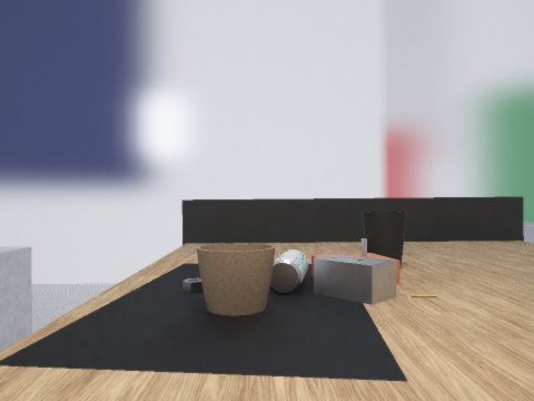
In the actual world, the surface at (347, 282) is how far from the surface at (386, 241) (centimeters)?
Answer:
27
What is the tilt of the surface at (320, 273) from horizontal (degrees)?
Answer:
90
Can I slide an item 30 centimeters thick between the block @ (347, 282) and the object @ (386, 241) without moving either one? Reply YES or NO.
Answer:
NO
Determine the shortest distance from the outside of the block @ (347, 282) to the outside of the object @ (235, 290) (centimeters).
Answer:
9
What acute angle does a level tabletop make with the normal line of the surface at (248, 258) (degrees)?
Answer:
5
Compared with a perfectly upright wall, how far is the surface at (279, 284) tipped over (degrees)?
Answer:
1
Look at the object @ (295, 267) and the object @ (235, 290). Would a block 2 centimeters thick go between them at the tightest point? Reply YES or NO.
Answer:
YES
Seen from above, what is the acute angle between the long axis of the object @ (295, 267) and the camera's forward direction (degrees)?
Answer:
10
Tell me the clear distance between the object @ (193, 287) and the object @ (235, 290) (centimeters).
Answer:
6
